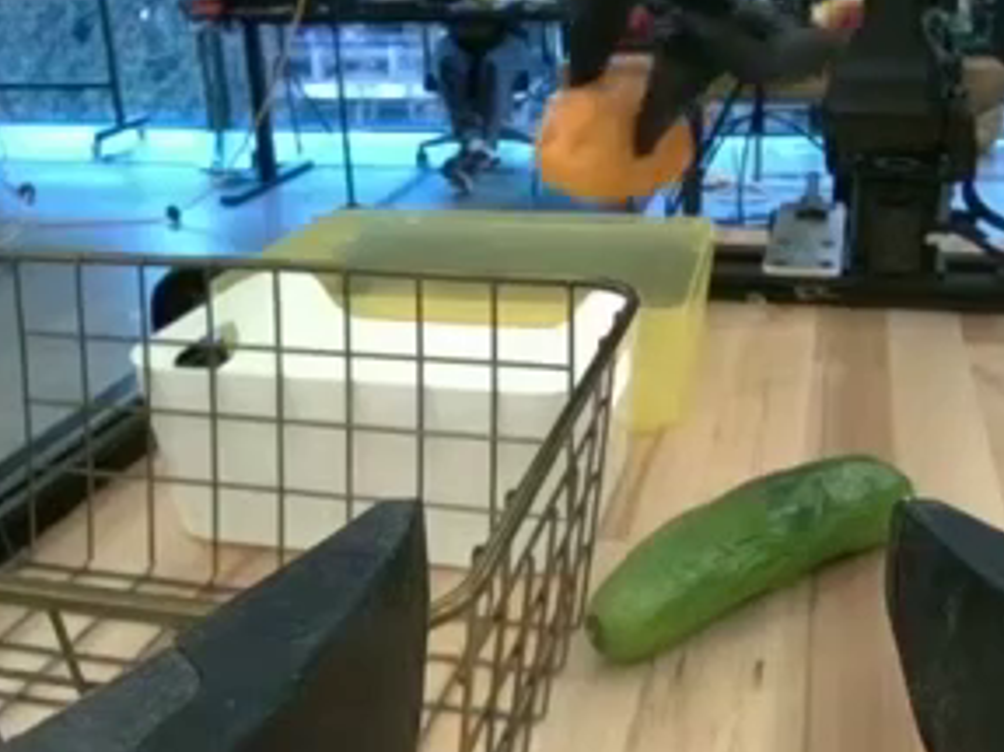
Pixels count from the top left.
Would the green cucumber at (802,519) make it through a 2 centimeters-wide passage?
no

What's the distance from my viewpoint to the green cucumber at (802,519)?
About 42.2 centimeters from the camera.

